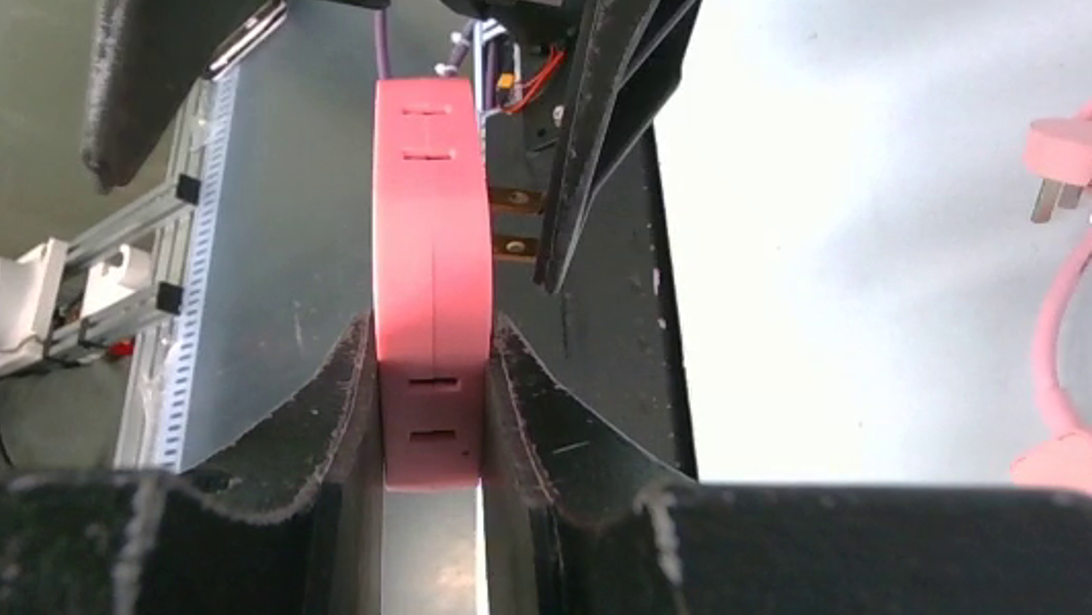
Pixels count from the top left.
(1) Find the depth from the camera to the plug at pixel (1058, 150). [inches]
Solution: 11
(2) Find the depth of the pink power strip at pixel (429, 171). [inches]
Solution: 5
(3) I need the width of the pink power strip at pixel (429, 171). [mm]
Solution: 17
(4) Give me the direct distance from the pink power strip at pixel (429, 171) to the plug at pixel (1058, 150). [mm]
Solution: 278
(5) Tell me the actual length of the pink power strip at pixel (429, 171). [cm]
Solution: 7
